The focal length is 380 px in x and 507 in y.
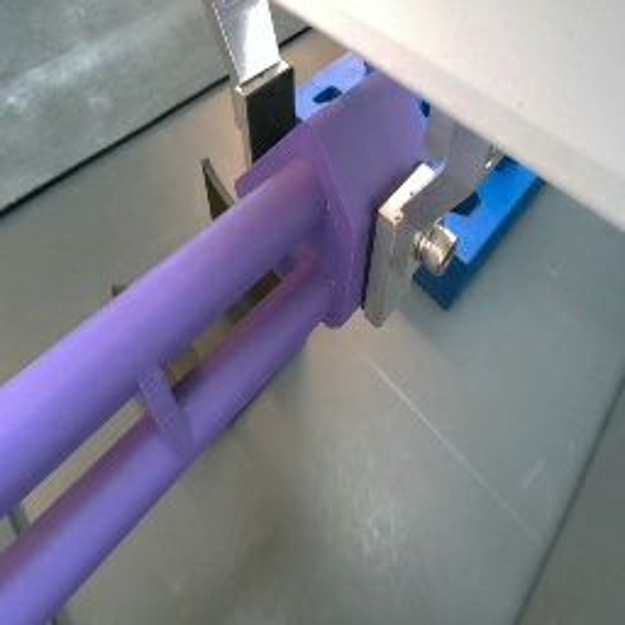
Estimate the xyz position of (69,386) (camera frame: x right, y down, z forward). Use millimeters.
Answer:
(-49, 12, 78)

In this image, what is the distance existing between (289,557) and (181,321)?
0.205 meters

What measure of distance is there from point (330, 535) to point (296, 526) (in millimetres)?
24

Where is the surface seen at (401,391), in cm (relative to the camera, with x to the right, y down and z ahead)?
(7.8, 4.8, 31.0)

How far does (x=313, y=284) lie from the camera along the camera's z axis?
0.421 ft

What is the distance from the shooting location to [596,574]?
22.9 cm

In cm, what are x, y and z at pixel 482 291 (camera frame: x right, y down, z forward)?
(16.6, -1.5, 35.6)

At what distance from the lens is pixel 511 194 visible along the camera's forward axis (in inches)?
13.49

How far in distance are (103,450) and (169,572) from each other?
0.087 meters

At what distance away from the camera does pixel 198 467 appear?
27.9cm

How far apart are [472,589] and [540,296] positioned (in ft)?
0.703

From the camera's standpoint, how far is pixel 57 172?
40.0 centimetres

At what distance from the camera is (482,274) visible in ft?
1.197

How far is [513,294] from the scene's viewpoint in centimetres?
35.6

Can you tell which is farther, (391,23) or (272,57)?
(272,57)

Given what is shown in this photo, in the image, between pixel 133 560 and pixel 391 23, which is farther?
pixel 133 560

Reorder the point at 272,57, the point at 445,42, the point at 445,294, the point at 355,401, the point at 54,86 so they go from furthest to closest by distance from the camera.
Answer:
the point at 54,86 > the point at 445,294 > the point at 355,401 > the point at 272,57 > the point at 445,42

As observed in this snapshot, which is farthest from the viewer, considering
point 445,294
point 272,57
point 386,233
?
point 445,294

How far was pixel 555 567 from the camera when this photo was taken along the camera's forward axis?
9.62 inches

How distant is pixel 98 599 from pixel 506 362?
0.332m

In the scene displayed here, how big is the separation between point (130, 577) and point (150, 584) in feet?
0.045

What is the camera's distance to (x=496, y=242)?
1.213ft

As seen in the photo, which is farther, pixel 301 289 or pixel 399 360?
pixel 399 360
